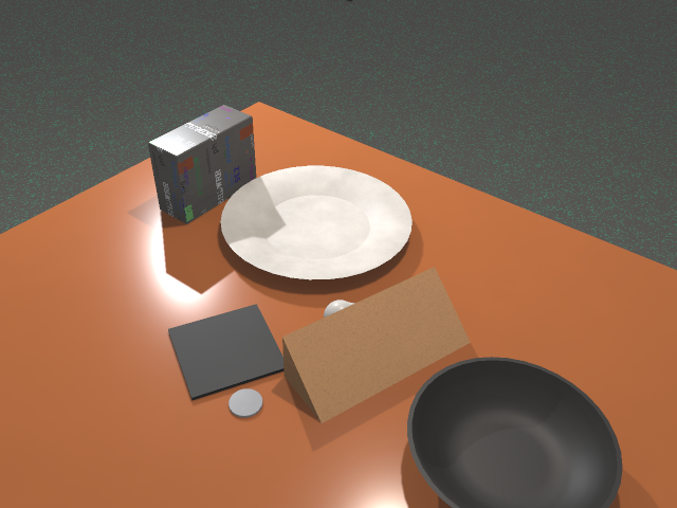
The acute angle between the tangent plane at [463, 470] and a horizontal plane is 0 deg.
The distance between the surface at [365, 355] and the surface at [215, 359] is 11.1 cm.
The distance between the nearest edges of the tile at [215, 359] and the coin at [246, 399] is 0.5 cm.
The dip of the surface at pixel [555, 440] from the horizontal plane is 21 deg.
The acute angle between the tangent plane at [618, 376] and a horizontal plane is 0 deg.
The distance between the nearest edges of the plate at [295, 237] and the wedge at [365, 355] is 4.8 cm.
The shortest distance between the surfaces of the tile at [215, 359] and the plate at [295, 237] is 2.9 cm.
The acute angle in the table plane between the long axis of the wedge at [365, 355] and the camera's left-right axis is 34 deg.
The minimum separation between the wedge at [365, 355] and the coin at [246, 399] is 2.3 cm.
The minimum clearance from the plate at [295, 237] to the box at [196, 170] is 1.0 cm.
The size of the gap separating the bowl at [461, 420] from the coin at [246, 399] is 10.4 cm.
